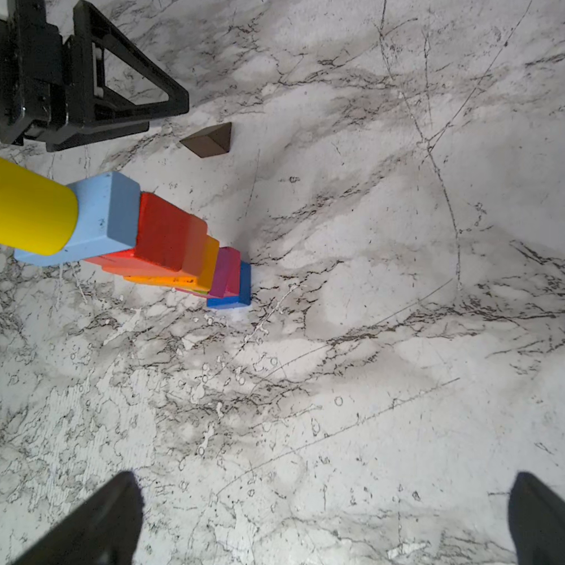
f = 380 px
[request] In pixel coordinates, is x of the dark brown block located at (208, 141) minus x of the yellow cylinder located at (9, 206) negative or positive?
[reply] positive
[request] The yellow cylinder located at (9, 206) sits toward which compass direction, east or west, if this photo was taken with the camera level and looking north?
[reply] west
